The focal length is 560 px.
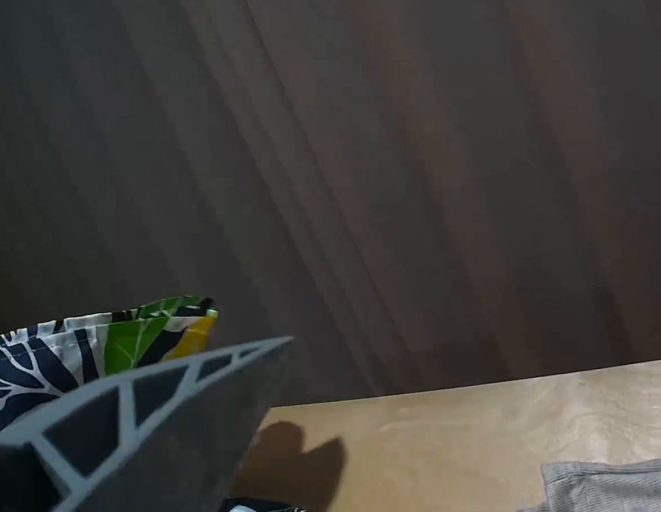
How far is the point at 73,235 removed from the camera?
1699mm

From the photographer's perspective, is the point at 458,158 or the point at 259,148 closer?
the point at 458,158

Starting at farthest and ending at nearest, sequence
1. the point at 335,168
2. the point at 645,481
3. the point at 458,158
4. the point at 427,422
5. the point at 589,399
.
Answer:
the point at 335,168
the point at 458,158
the point at 427,422
the point at 589,399
the point at 645,481

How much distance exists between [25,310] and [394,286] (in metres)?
1.511

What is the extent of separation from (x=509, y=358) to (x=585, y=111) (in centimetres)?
54.9

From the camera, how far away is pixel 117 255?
163.0 cm

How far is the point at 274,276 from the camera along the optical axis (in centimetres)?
134.8

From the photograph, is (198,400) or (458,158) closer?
(198,400)

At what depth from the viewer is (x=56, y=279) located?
6.114 ft

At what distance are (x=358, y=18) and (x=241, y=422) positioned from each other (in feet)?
3.140

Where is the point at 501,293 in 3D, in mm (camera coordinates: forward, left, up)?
(1048, -322, -79)

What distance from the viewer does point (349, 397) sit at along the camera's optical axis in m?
1.416

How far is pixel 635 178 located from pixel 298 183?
0.673 m

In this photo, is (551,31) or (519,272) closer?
(551,31)

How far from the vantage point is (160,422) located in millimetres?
82

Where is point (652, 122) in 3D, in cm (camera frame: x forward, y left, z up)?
(74.5, -48.3, 20.1)

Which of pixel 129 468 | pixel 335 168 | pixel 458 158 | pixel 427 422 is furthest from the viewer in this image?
pixel 335 168

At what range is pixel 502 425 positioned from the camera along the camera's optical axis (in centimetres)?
42.3

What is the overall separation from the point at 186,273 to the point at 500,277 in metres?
0.831

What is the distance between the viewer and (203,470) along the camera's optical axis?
90 millimetres

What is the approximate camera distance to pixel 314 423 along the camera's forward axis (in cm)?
57.7

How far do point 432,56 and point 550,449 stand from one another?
28.10 inches

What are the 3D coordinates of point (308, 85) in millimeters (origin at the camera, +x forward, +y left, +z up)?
(1064, 52, 324)
